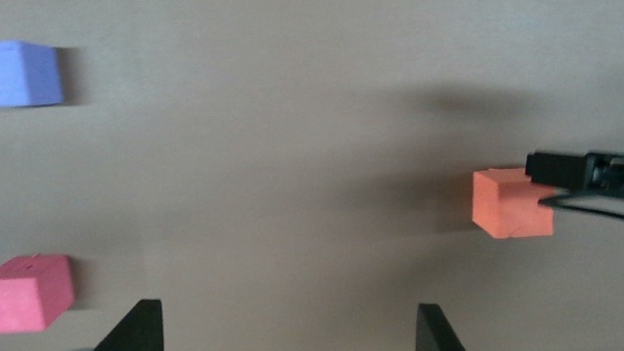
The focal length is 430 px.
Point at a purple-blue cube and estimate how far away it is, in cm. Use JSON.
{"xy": [8, 74], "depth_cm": 39.4}
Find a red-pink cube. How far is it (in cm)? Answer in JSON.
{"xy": [25, 291], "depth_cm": 43.4}
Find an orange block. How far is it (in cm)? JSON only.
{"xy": [509, 204], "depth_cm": 43.4}
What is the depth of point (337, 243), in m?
0.497
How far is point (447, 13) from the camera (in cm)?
45.4
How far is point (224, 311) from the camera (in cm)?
50.8
